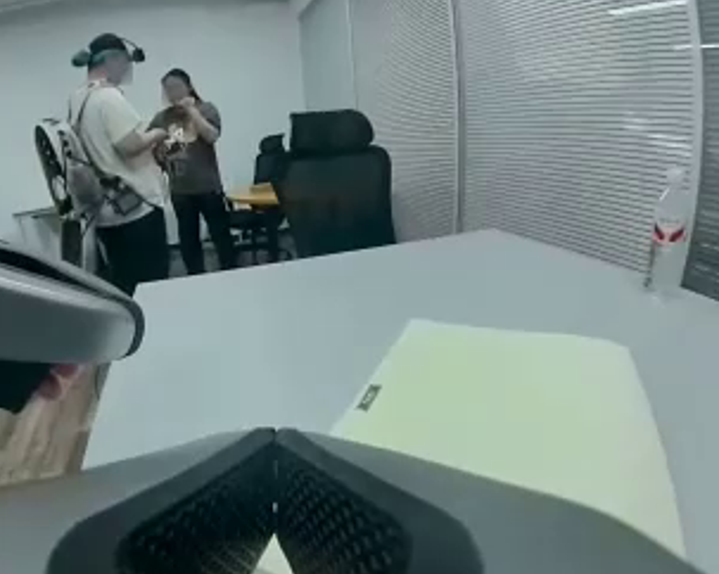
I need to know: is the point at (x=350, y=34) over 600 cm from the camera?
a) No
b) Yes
a)
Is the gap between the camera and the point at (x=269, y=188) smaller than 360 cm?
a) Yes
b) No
a)
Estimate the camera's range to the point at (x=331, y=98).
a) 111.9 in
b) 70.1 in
a)
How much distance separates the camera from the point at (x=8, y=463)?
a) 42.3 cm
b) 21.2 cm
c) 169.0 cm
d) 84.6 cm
d)
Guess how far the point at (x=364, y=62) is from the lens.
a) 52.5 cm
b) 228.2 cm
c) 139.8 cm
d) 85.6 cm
b)
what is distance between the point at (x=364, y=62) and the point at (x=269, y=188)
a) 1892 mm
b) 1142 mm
b)
